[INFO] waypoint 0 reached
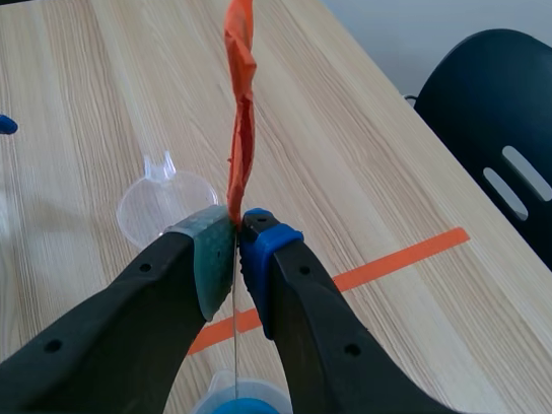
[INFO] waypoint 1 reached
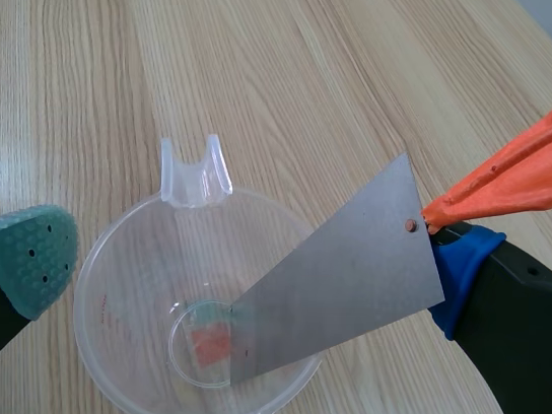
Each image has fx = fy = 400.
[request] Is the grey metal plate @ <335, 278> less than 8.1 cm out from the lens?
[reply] No
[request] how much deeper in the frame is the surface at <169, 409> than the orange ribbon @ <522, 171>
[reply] 12.3 cm
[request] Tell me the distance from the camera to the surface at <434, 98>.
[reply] 33.5 cm
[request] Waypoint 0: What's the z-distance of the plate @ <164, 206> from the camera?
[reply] 43.9 cm
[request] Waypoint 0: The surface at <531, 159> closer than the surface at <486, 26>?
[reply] Yes
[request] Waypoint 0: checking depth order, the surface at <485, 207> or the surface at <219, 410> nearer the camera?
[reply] The surface at <219, 410>
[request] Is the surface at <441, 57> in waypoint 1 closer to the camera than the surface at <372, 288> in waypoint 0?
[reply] Yes
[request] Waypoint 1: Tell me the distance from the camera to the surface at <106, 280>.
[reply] 15.4 cm
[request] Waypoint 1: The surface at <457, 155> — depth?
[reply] 30.8 cm
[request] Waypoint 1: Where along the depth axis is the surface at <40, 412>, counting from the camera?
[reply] 19.6 cm
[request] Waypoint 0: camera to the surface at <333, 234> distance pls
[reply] 47.5 cm
